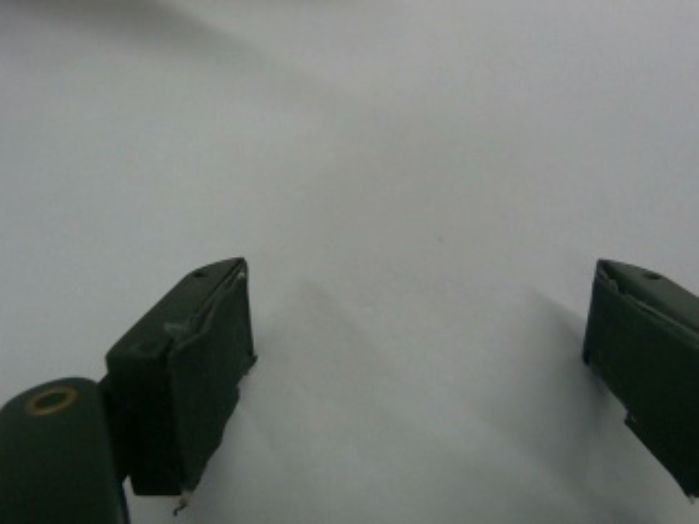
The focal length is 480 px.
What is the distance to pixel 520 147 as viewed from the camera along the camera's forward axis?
0.435ft

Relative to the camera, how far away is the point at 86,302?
115 millimetres

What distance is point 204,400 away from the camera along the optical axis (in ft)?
0.242

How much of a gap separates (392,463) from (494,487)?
2.1 cm

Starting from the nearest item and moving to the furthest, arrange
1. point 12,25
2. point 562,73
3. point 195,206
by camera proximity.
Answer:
point 195,206 < point 562,73 < point 12,25

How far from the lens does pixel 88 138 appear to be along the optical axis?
14.0 centimetres

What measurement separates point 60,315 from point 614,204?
0.141 metres

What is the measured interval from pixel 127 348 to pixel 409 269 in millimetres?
68

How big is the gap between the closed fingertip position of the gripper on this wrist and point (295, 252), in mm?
32

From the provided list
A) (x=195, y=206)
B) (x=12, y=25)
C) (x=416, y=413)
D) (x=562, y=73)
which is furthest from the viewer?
(x=12, y=25)

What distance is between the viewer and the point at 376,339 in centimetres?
10.7

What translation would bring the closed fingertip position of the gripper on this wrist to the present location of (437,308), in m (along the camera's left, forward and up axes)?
(-0.005, -0.001, -0.002)

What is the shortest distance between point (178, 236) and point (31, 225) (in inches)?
1.52

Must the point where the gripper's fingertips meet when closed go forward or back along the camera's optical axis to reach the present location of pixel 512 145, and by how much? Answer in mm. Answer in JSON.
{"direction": "forward", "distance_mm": 22}

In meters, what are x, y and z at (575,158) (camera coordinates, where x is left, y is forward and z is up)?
(-0.064, 0.130, 0.029)

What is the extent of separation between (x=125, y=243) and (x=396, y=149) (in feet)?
0.248

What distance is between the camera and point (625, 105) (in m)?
0.139

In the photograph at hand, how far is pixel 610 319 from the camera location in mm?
80

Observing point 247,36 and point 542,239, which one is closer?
point 542,239

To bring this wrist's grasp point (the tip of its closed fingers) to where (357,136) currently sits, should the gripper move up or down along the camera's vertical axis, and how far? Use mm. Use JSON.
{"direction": "up", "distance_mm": 45}

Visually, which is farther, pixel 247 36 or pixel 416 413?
pixel 247 36

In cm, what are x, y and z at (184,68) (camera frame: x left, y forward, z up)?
(5.2, 15.3, 6.1)

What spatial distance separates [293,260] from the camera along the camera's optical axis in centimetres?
11.8

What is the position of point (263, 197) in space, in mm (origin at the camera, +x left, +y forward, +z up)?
(23, 128, 17)

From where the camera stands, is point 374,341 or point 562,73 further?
point 562,73

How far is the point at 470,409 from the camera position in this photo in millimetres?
99

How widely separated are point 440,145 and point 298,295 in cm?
6.0
